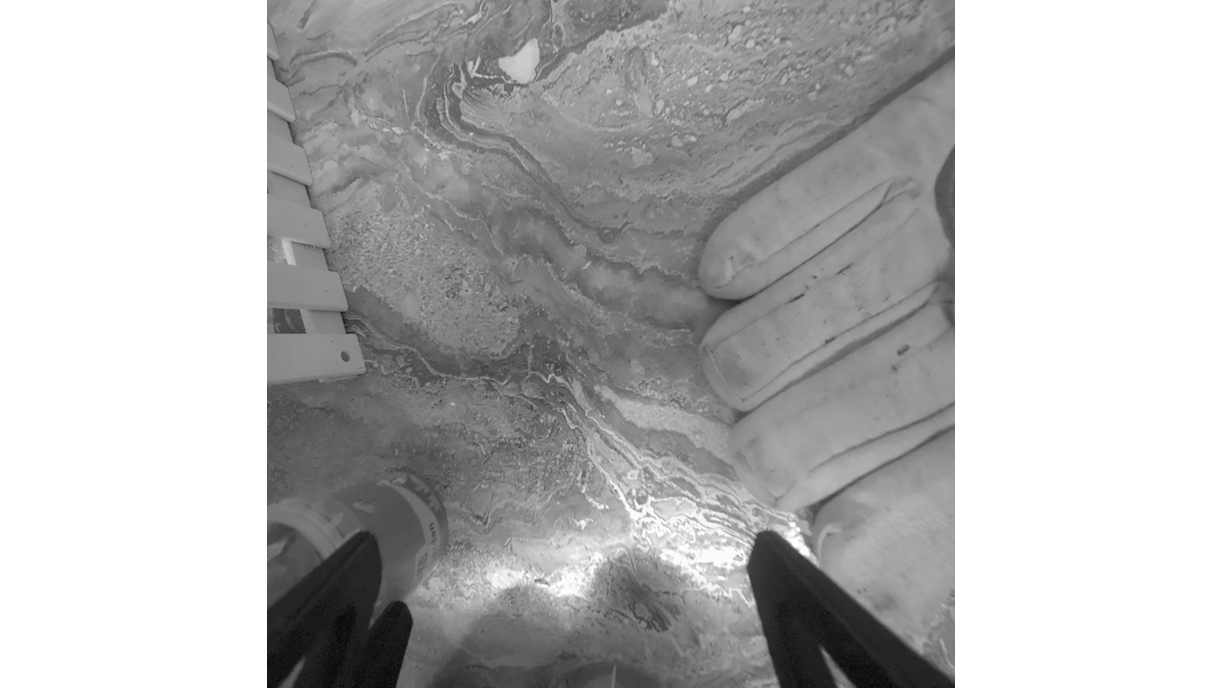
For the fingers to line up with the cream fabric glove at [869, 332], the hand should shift 108 mm to the right.
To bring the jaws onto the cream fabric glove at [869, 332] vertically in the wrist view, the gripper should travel 27 mm up.
